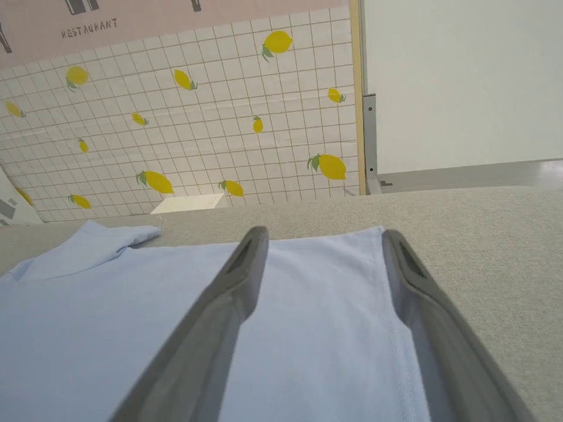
- For this image, determine the depth of the point at 506,230. Answer in cm. Leave out the unit.
= 28.6
- please estimate depth for the point at 388,169
Answer in cm. Leave out the unit.
= 103.6
- whats closer to the camera the point at 467,53 or the point at 437,180
= point at 467,53
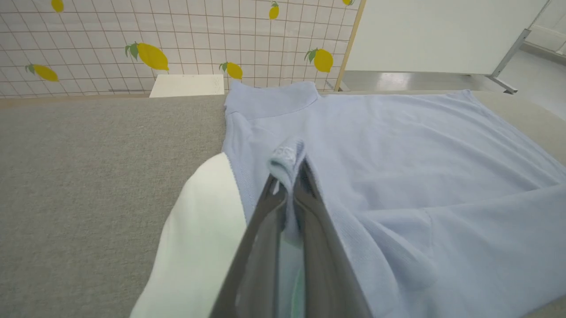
- For this image, determine the depth of the point at 229,242. Answer in cm. Leave out the unit.
= 15.6
- please estimate depth for the point at 101,275
Answer in cm. Leave out the unit.
= 13.9
- whats closer to the camera the point at 485,183 or the point at 290,28
= point at 485,183
